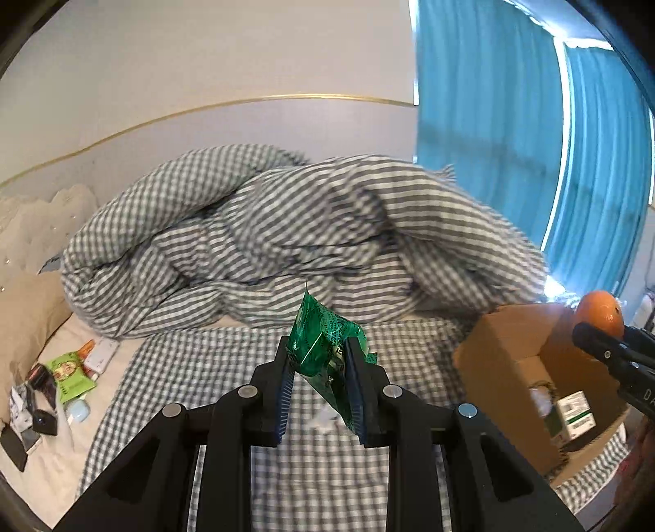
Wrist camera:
**How far away from the viewer does the spot at pixel (397, 192) sit in cm? Format: JSON**
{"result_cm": 39.8}

**How far away from the viewer does the spot at pixel (321, 96) sit in cm? Format: JSON**
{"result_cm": 100.6}

**How far away from the viewer does the spot at pixel (281, 73) sit in cm? Format: JSON**
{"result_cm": 91.9}

**How far away from the viewer does the spot at pixel (480, 194) sit in cm? Format: JSON**
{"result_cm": 140.7}

**How far away from the viewer does the spot at pixel (500, 286) sit in cm? Format: JSON**
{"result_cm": 35.8}

**How far away from the viewer does the spot at pixel (396, 392) sit in cm? Format: JSON**
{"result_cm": 7.5}

